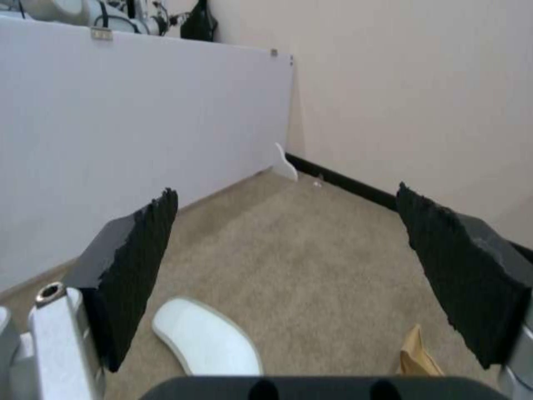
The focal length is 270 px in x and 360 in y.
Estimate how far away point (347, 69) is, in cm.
116.0
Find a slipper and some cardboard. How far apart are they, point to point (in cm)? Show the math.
Slipper: pixel (206, 339), depth: about 52.3 cm
Cardboard: pixel (418, 355), depth: about 49.4 cm
Offset in the image plane: about 39.6 cm
Depth offset = 52.3 - 49.4 = 2.9 cm
Total distance = sqrt(offset in the image plane^2 + depth offset^2) = sqrt(39.6^2 + 2.9^2) = 39.7 cm
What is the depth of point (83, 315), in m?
0.067
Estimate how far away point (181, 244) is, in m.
0.807
